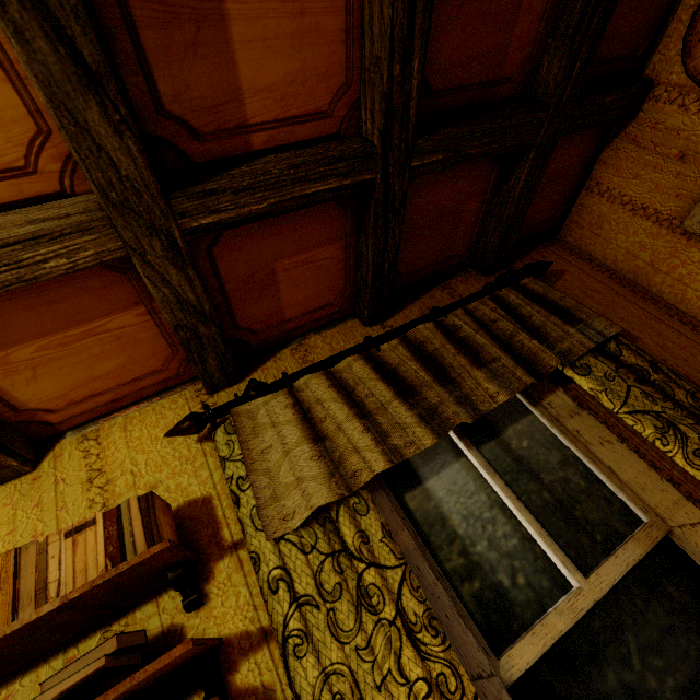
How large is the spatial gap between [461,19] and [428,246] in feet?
2.93

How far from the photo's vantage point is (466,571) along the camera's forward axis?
4.02 feet

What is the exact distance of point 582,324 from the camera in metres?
1.60

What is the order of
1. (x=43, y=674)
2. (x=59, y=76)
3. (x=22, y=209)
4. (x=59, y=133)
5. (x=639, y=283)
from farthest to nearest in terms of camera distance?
(x=639, y=283)
(x=43, y=674)
(x=22, y=209)
(x=59, y=133)
(x=59, y=76)

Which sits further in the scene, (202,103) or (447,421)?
(447,421)

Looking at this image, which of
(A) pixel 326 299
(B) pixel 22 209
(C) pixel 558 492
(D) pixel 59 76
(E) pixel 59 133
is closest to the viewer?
(D) pixel 59 76

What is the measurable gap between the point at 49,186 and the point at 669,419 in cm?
217

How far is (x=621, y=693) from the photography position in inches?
40.7

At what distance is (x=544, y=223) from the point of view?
2312 mm

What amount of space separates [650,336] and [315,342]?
177cm

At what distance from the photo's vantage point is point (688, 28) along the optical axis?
155 centimetres

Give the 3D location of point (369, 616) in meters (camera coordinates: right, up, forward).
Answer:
(0.05, -0.74, 0.97)

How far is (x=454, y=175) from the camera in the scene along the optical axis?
5.29ft

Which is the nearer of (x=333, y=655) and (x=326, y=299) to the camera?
(x=333, y=655)

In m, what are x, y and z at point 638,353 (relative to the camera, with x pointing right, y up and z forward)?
(1.26, -0.02, 1.53)

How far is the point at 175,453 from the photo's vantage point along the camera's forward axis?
142cm

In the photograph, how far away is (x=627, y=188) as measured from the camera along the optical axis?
1.98 m

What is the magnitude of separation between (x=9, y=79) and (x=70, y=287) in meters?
0.54

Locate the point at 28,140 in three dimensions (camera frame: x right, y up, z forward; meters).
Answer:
(-0.77, 0.50, 0.83)

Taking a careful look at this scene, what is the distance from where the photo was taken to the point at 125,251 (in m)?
1.00

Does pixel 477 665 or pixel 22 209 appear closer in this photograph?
pixel 22 209

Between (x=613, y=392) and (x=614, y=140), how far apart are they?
1485mm

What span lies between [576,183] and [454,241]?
968 mm
